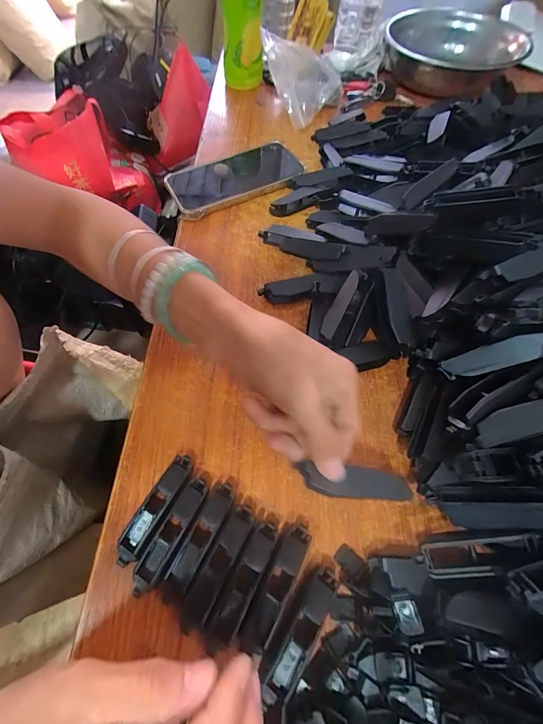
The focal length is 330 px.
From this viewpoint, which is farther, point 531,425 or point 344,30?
point 344,30

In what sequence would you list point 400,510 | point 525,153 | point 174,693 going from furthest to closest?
point 525,153 > point 400,510 > point 174,693

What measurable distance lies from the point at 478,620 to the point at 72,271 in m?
0.73

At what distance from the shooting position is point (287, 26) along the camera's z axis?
0.49 m

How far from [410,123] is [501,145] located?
0.11 m

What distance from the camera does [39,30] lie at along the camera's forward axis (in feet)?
5.09

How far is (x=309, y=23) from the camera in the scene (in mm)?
456

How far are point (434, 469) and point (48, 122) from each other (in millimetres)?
829

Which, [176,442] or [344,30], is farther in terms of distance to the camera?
[344,30]

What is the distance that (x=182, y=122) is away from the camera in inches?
28.94

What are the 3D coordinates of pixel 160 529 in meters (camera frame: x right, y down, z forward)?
(-0.075, 0.107, 0.223)

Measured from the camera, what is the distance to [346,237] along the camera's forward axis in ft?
1.11

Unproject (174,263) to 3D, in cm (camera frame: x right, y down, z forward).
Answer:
(-7.0, -7.2, 22.3)

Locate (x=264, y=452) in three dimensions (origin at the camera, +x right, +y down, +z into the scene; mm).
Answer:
(-8, 68, 268)

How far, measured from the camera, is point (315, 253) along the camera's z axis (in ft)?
1.08

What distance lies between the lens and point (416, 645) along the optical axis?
21.2cm

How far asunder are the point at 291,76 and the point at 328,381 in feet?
1.59

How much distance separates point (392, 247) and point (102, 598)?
14.08 inches

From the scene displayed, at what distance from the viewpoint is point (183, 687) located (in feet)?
0.47

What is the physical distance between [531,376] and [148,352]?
11.41 inches

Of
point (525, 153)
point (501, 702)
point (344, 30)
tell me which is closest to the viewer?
point (501, 702)

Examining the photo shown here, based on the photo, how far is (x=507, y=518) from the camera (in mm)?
222
